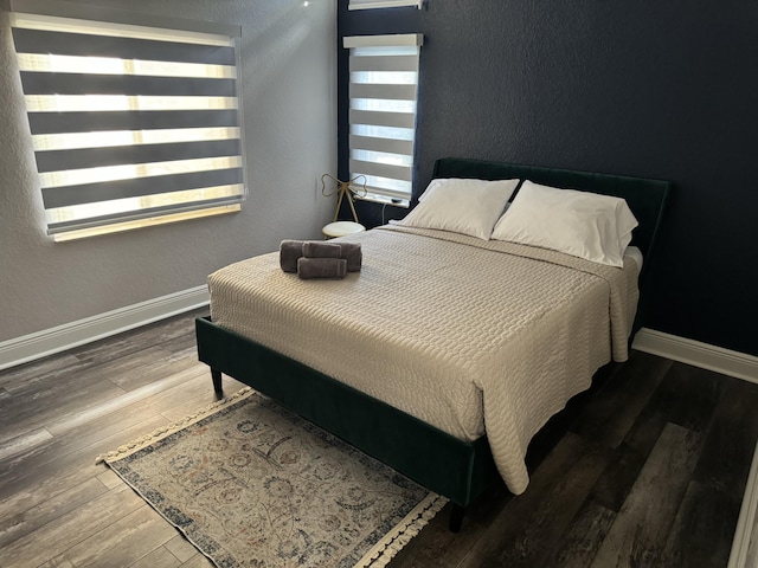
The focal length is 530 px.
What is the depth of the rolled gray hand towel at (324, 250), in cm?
242.8
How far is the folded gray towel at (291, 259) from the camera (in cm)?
244.1
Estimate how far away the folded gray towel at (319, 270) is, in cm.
236.9
